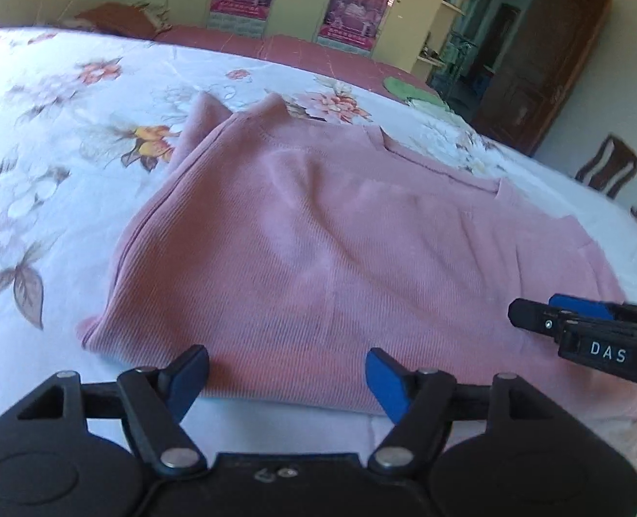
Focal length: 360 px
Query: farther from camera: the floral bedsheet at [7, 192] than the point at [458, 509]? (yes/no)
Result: Yes.
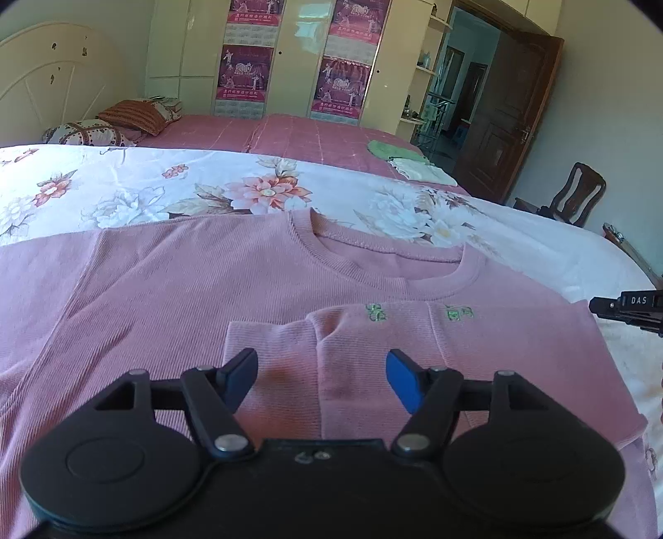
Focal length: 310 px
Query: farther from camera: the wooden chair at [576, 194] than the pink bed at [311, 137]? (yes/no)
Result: Yes.
